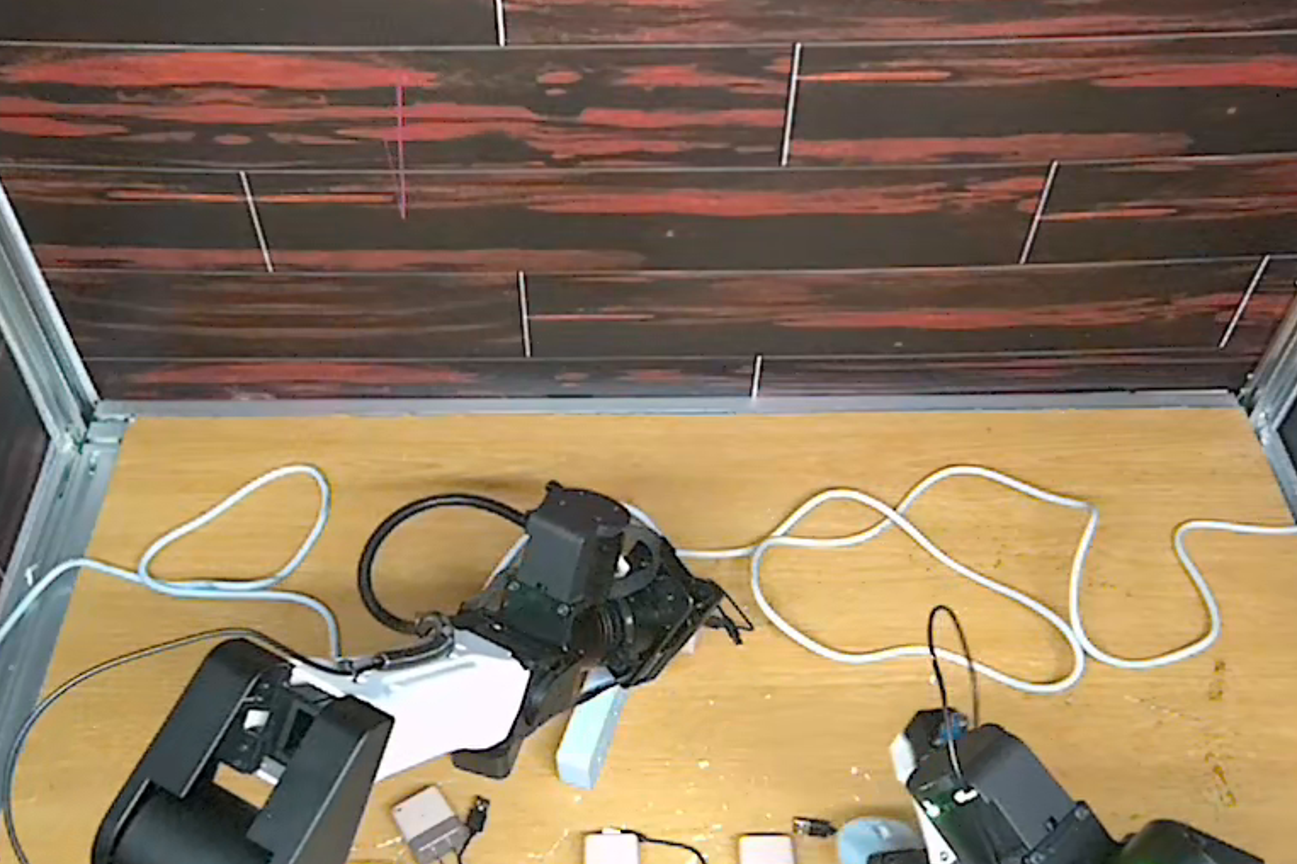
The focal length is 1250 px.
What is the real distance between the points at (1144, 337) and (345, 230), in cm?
76.4
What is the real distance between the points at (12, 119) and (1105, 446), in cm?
101.8
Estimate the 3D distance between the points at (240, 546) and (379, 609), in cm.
30.5
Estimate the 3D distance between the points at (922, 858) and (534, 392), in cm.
68.3
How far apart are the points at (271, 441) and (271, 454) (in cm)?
2.7
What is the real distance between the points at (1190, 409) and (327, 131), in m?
0.862
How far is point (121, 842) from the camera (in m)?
0.543
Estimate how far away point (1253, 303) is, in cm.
117.5
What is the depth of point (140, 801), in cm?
54.8
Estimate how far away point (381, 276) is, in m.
1.126
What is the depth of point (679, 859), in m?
0.932
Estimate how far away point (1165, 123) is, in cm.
101.7
